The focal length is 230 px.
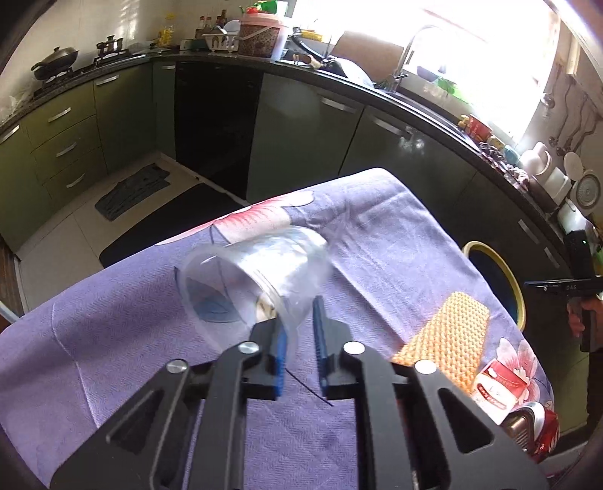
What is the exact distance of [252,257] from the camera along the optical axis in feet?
0.37

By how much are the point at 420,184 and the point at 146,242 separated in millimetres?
1186

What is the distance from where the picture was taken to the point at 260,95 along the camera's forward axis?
739mm

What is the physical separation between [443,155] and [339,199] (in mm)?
554

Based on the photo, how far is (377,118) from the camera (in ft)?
1.96

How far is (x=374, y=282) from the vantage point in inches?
8.15

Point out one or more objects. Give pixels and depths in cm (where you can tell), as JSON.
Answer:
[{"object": "orange foam net sleeve", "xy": [448, 332]}, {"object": "crushed red can", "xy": [534, 430]}, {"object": "purple flowered tablecloth", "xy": [376, 241], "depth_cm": 24.0}, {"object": "clear plastic cup", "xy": [256, 279]}]

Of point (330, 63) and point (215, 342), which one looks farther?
point (330, 63)

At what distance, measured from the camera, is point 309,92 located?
0.65 metres

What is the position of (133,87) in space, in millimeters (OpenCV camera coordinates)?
(-961, -925, 828)

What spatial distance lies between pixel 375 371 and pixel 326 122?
786 millimetres

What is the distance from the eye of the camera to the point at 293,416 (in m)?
0.12

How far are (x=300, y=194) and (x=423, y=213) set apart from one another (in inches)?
7.41

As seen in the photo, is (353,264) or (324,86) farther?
(324,86)

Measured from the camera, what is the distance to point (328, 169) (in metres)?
0.81

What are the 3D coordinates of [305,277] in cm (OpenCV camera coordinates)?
(0.3, 1.7, 13.0)

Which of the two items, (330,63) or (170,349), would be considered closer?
(170,349)

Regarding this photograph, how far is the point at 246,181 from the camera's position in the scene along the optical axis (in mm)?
1072
